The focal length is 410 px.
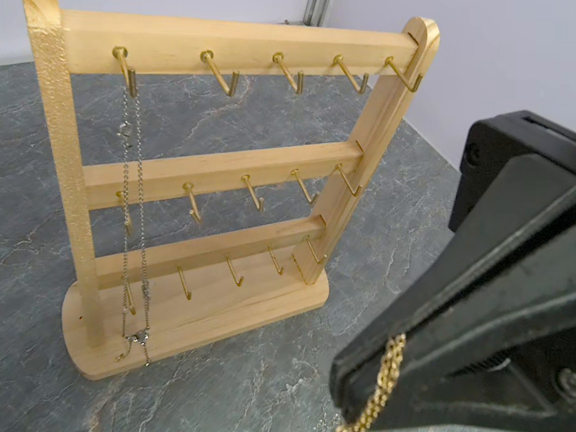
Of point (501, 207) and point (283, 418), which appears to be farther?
point (283, 418)

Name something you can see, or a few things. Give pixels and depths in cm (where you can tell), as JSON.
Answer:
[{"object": "jewelry display stand", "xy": [233, 44], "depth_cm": 21.9}, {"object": "gold necklace", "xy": [387, 368]}]

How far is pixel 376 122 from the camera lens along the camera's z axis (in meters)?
0.318

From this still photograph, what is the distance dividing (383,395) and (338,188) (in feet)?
0.984

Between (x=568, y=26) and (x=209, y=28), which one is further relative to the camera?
(x=568, y=26)

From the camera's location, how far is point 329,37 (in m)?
0.245

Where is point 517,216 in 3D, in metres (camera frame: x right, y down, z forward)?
(0.051, 0.000, 0.088)

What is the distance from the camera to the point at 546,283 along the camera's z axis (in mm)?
75

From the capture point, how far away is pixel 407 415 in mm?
93

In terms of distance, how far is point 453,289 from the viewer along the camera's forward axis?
0.271 ft

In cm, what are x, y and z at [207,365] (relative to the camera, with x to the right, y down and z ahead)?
(-7.2, 13.0, 38.8)

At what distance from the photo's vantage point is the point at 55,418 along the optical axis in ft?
1.104

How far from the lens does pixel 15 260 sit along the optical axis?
0.407 meters

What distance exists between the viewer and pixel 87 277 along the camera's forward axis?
0.293m

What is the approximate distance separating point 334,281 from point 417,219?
0.595 ft

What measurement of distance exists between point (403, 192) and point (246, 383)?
358 mm

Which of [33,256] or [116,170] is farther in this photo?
[33,256]

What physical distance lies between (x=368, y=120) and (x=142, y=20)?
0.592ft
